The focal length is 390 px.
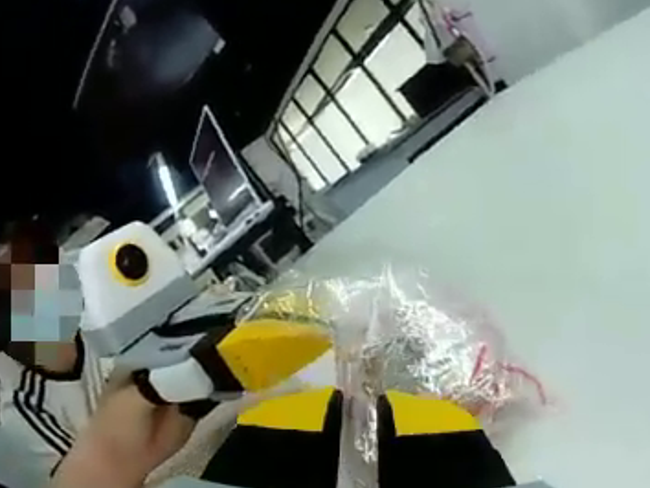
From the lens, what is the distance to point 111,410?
22.5 cm

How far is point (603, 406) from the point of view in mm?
91

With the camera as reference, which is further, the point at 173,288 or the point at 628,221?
the point at 173,288

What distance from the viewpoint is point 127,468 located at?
226mm

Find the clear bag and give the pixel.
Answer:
(414, 338)

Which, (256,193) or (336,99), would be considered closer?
(256,193)

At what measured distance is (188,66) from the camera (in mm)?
687

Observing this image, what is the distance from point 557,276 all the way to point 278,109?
5.800m

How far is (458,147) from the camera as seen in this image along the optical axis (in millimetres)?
743

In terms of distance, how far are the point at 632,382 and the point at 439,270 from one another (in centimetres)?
20.0

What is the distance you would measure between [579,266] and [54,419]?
689 mm

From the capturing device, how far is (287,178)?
5.856 m

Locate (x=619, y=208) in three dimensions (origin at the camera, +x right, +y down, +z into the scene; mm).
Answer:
(161, -16, 168)

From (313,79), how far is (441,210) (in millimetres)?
4999

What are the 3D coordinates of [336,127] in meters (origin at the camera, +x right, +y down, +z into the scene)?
(0.159, -1.607, 5.189)

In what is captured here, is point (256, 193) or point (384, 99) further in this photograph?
point (384, 99)

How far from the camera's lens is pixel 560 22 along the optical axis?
1882 millimetres

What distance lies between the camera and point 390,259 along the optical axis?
15.57 inches
